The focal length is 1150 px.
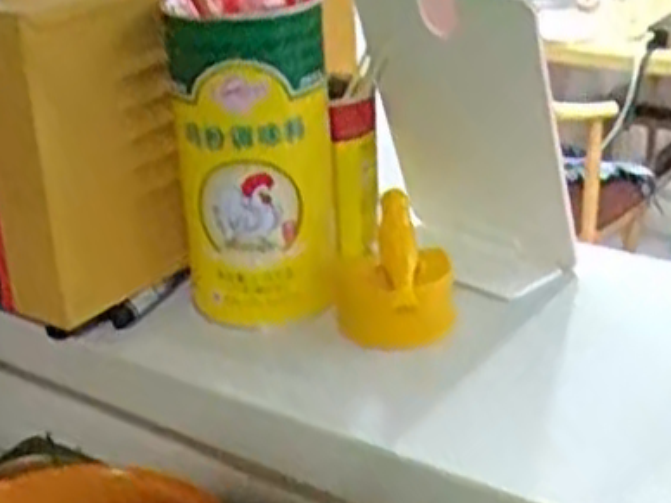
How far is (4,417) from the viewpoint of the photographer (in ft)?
3.512

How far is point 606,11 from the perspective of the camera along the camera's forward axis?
2.845m

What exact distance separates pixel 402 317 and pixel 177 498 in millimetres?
250

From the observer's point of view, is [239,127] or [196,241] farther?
[196,241]

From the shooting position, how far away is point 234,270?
0.743 metres

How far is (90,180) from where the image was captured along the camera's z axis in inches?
30.69

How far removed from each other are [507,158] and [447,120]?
5.0cm

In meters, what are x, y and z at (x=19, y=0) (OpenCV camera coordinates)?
(-0.193, -0.153, 0.700)

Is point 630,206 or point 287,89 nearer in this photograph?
point 287,89

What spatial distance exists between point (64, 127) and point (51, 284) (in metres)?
0.166

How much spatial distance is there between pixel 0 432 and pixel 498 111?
0.599 m

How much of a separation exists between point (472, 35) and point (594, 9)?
217.4 cm

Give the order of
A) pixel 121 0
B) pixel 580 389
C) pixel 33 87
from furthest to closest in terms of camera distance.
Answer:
pixel 580 389 > pixel 121 0 > pixel 33 87

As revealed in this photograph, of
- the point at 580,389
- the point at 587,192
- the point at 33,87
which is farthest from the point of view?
the point at 587,192

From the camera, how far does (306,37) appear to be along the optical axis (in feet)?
2.365

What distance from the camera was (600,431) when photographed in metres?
0.857

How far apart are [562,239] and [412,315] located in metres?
0.142

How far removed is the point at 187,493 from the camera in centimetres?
83.9

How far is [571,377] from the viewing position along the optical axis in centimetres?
81.8

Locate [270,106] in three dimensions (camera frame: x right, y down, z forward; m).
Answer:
(-0.040, -0.090, 0.714)

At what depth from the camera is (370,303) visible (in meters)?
0.714

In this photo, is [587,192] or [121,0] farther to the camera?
[587,192]

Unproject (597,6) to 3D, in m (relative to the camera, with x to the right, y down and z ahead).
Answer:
(0.629, -0.589, 2.811)
